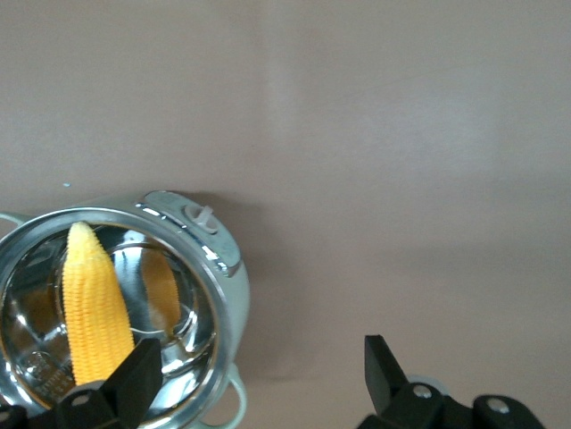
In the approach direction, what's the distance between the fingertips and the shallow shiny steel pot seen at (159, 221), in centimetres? Along the gripper's pointing direction, the shallow shiny steel pot seen at (159, 221) lies ahead of the fingertips by 13.7 centimetres.
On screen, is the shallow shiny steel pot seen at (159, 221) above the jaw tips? Yes.
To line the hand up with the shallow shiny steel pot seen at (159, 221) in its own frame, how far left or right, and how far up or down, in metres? The alignment correction needed for the shallow shiny steel pot seen at (159, 221) in the gripper's frame is 0.098 metres left and 0.040 metres up.
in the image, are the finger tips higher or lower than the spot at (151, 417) In the image, the finger tips appear higher than the spot at (151, 417).
